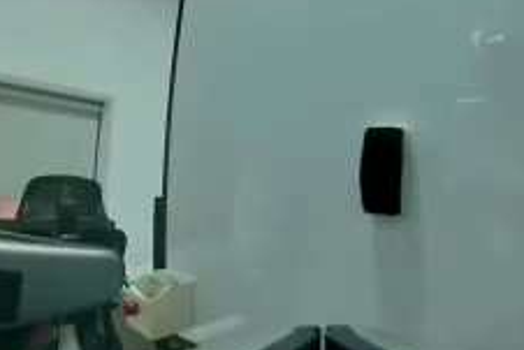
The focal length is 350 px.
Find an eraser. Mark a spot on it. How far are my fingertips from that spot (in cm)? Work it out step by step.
Where the fingertips would meet: at (292, 319), depth ~ 10.7 cm
Eraser: at (383, 170), depth ~ 42.9 cm
Ahead = object depth - fingertip depth = 42.9 - 10.7 = 32.2 cm
Right of the fingertips ~ 9.3 cm
Down from the fingertips ~ -3.3 cm
Total distance = sqrt(ahead**2 + right**2 + down**2) = sqrt(32.2**2 + 9.3**2 + (-3.3)**2) = 33.7 cm
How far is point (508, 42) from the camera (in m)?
0.382
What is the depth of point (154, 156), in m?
2.355
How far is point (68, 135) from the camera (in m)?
1.970
